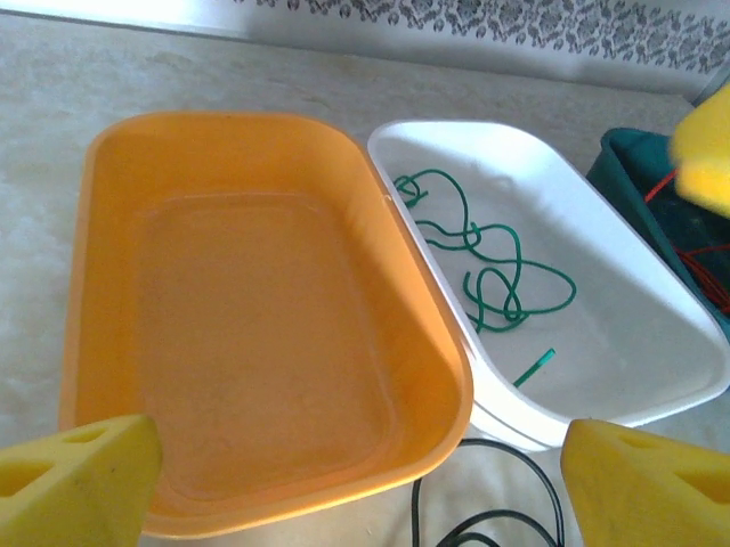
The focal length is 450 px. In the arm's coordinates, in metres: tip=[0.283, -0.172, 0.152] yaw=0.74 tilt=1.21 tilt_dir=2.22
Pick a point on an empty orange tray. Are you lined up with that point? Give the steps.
Empty orange tray: pixel (108, 262)
Spot straight below the gripper: below the picture
Offset right in the picture ≈ -0.108 m
Offset up in the picture ≈ 0.120 m
Picture right, in the arm's axes = (cos(yaw), sin(yaw)) = (cos(0.74), sin(0.74)) = (0.738, 0.674)
Picture up, in the arm's axes = (-sin(yaw), cos(yaw)) = (-0.674, 0.738)
Move = offset right × picture right + offset up × picture up = -0.108 × (0.738, 0.674) + 0.120 × (-0.674, 0.738) = (-0.161, 0.016) m
New position = tip + move = (0.283, -0.172) + (-0.161, 0.016) = (0.122, -0.156) m
Distance to move = √((-0.161)² + 0.016²) = 0.162 m
Lined up (within 0.02 m)? 0.162 ≥ 0.02, so no
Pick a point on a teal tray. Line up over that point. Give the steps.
Teal tray: pixel (622, 171)
Spot straight below the gripper: below the picture
Offset right in the picture ≈ 0.227 m
Offset up in the picture ≈ 0.262 m
Picture right, in the arm's axes = (cos(yaw), sin(yaw)) = (cos(0.74), sin(0.74)) = (0.738, 0.674)
Picture up, in the arm's axes = (-sin(yaw), cos(yaw)) = (-0.674, 0.738)
Move = offset right × picture right + offset up × picture up = 0.227 × (0.738, 0.674) + 0.262 × (-0.674, 0.738) = (-0.009, 0.346) m
New position = tip + move = (0.283, -0.172) + (-0.009, 0.346) = (0.274, 0.174) m
Distance to move = √((-0.009)² + 0.346²) = 0.346 m
Lined up already (within 0.02 m)? 0.346 ≥ 0.02, so no
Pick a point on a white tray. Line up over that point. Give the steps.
White tray: pixel (639, 376)
Spot straight below the gripper: below the picture
Offset right in the picture ≈ 0.219 m
Offset up in the picture ≈ 0.112 m
Picture right, in the arm's axes = (cos(yaw), sin(yaw)) = (cos(0.74), sin(0.74)) = (0.738, 0.674)
Picture up, in the arm's axes = (-sin(yaw), cos(yaw)) = (-0.674, 0.738)
Move = offset right × picture right + offset up × picture up = 0.219 × (0.738, 0.674) + 0.112 × (-0.674, 0.738) = (0.086, 0.230) m
New position = tip + move = (0.283, -0.172) + (0.086, 0.230) = (0.369, 0.058) m
Distance to move = √(0.086² + 0.230²) = 0.246 m
Lined up already (within 0.02 m)? 0.246 ≥ 0.02, so no
